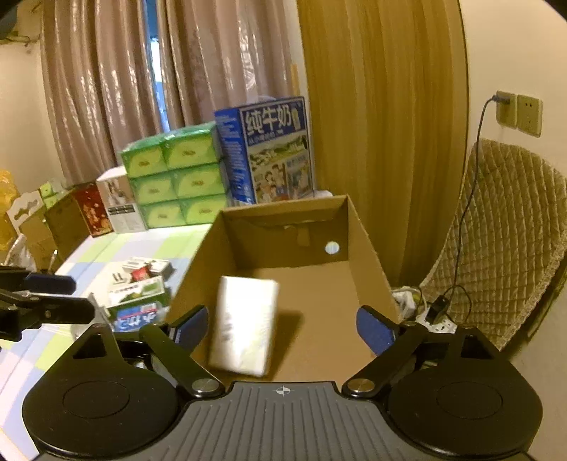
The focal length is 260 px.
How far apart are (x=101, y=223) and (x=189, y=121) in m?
0.921

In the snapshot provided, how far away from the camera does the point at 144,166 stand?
22.81 inches

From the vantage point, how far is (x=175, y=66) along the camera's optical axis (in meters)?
1.164

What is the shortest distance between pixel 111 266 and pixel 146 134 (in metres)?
1.169

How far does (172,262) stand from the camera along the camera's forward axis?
54.5 centimetres

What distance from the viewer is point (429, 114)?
1.985ft

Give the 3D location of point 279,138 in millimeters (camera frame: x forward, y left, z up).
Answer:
(597, 7, 254)

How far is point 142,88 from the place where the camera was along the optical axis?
1.226 m

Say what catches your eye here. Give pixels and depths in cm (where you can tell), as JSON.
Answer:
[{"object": "blurred white package", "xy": [245, 333]}, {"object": "blue milk carton box", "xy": [269, 149], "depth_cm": 58.7}, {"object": "quilted chair", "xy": [503, 234], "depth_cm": 46.6}, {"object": "open cardboard box", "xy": [364, 241], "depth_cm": 31.2}]

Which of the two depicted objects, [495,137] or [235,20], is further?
[235,20]

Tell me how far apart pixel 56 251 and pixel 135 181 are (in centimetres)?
86.0

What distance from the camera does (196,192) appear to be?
61.8 cm

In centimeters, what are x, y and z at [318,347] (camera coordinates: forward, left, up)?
(33.4, -4.9, -13.4)

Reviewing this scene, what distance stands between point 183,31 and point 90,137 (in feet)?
3.051

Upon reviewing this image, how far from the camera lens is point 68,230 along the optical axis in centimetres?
108.1

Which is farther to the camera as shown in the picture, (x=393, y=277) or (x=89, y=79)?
(x=89, y=79)

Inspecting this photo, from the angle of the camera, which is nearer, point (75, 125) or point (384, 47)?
point (384, 47)

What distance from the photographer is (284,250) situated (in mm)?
459
